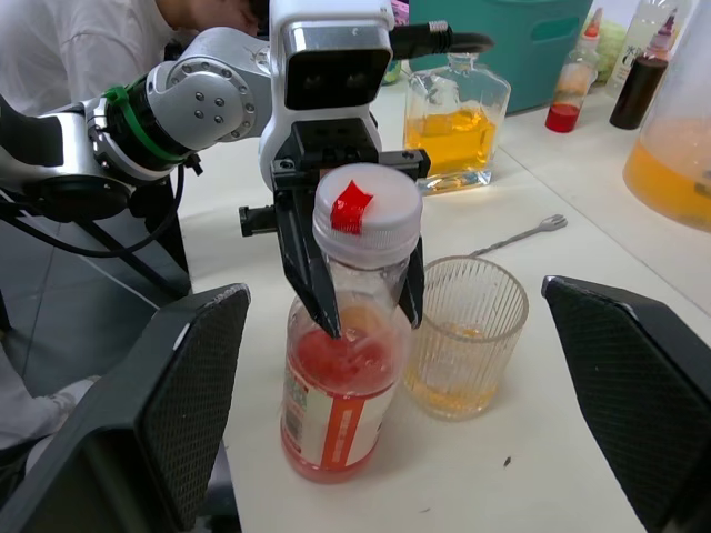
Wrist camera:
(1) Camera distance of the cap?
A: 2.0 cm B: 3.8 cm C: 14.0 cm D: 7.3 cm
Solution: C
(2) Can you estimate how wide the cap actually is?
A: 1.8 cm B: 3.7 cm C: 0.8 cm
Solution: B
